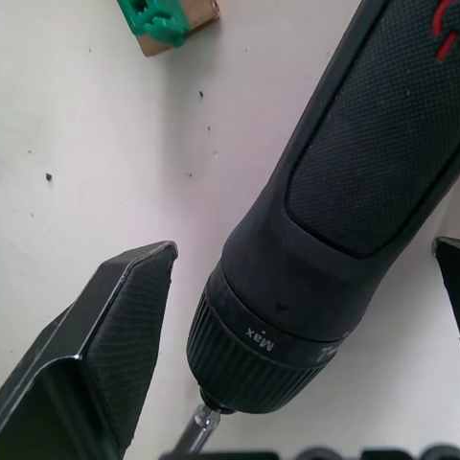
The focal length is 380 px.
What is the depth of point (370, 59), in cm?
6.5
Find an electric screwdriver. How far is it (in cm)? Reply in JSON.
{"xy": [425, 74], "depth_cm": 6.2}
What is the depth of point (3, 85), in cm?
13.1
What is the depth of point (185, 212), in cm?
11.9
